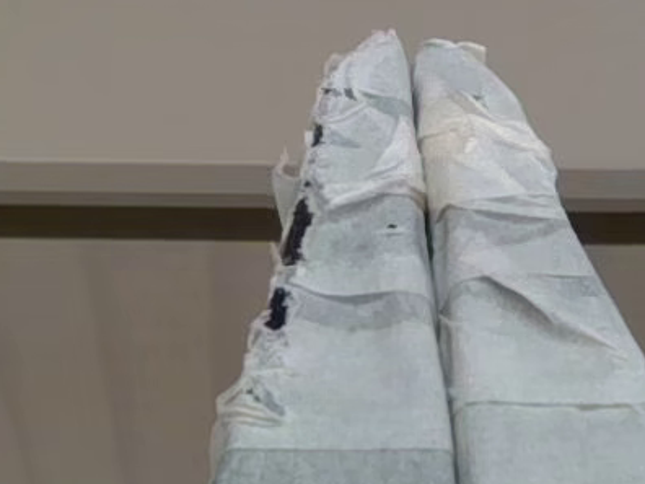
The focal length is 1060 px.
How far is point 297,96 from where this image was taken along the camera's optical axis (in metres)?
0.38

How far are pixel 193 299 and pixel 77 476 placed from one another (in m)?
0.15

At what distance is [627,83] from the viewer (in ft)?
1.26

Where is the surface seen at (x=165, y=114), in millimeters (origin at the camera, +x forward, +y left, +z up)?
(365, 54, 45)

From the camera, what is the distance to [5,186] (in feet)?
1.14

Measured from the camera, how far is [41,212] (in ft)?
1.19

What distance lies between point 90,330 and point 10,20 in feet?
0.39

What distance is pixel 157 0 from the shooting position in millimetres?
406

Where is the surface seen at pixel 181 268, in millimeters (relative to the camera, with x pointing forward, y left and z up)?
(374, 49, -8)

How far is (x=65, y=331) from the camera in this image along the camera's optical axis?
402 millimetres

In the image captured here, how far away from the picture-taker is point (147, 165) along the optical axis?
348 millimetres

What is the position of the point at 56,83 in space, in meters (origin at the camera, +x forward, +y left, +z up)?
(0.372, 0.094, 0.056)

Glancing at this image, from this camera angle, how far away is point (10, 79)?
0.37m

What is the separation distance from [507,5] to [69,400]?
0.779 ft

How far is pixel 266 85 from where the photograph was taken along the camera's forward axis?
1.239 ft
